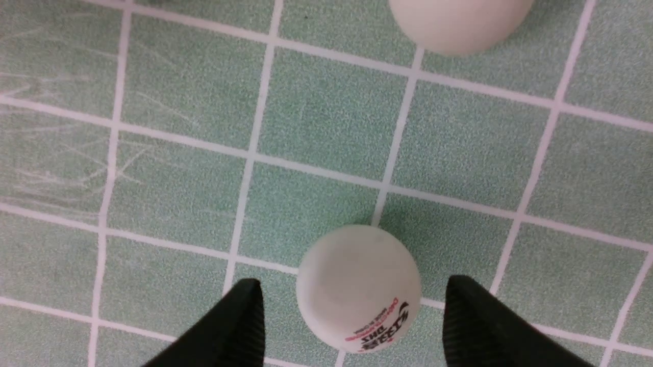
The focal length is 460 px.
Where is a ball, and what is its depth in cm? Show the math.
Location: (359, 284)
Edges: (296, 289), (421, 289)
Apparent size = 421 - 296 = 125 px
Actual size: about 3.9 cm
Depth = focal length * actual size / apparent size = 460 * 3.9 / 125 = 14.4 cm
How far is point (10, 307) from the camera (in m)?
0.181
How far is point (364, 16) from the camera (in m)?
0.150
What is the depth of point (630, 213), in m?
0.162
